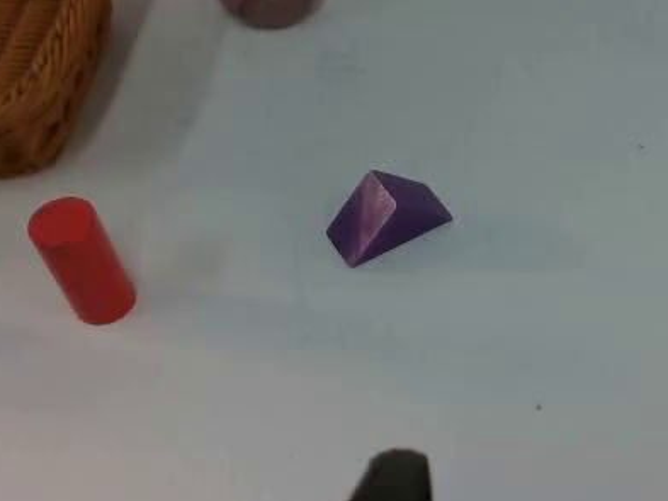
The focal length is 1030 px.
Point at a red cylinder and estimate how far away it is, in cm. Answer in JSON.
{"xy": [80, 258], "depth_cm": 43.7}
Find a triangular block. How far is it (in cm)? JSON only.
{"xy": [386, 218], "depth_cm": 48.3}
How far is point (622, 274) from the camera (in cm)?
48.3
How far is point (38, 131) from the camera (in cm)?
51.6
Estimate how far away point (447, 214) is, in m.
0.509
